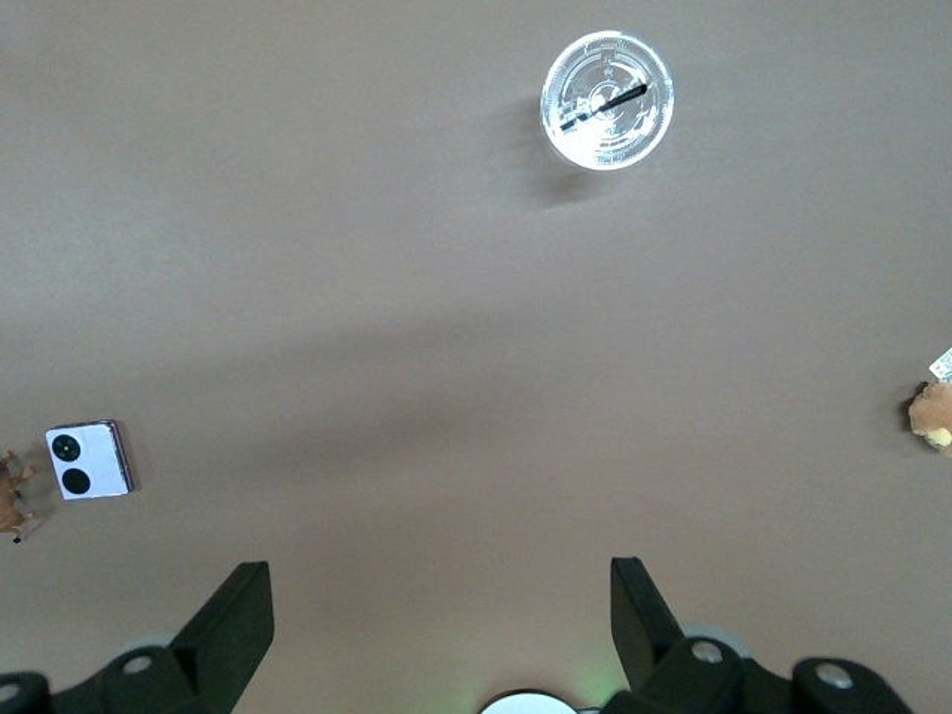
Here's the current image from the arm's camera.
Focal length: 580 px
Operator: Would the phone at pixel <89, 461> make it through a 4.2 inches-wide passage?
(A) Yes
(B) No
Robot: A
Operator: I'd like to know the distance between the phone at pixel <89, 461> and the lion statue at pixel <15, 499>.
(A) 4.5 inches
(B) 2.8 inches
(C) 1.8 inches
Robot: A
